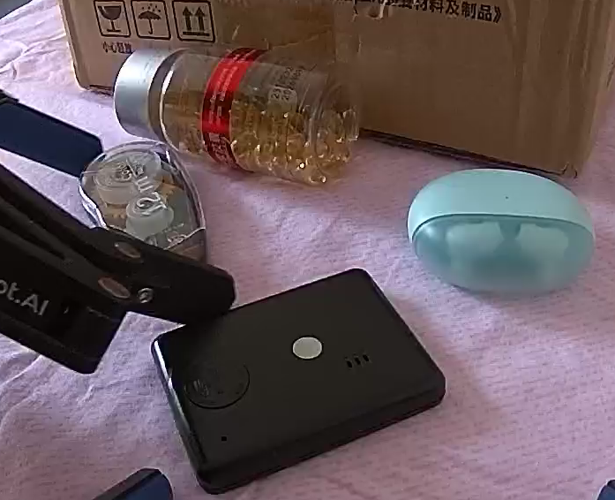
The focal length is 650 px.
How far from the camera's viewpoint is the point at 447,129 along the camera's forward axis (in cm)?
23.7

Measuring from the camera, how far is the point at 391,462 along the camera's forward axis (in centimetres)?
15.3

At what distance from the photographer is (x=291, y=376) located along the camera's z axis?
16.5 cm

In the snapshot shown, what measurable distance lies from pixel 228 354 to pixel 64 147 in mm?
122

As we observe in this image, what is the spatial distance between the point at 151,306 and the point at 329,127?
3.75 inches

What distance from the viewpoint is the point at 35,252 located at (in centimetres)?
12.2

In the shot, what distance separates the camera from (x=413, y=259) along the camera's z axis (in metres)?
0.207

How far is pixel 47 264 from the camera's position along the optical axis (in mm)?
122

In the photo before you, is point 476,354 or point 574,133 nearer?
point 476,354

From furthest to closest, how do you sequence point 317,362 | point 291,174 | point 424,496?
1. point 291,174
2. point 317,362
3. point 424,496

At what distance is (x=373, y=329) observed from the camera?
176 millimetres

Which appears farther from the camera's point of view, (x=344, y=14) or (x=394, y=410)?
(x=344, y=14)

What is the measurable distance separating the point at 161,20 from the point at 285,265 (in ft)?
0.438

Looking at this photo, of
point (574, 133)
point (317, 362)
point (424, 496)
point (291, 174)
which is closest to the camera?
point (424, 496)

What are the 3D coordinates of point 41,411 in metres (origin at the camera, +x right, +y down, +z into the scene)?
(-0.076, 0.043, 0.171)

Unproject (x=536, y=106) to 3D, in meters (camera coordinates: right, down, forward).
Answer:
(0.077, -0.051, 0.213)

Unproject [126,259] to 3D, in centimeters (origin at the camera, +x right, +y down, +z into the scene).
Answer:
(-4.3, 0.2, 15.1)

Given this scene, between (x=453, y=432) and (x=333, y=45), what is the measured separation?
0.489 ft

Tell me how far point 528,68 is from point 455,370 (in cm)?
10.5

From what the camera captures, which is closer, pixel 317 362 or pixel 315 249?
pixel 317 362

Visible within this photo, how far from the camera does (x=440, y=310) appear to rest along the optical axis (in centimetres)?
19.0

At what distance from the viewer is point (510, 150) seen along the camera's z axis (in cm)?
22.9

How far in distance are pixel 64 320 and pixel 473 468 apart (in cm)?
10.0
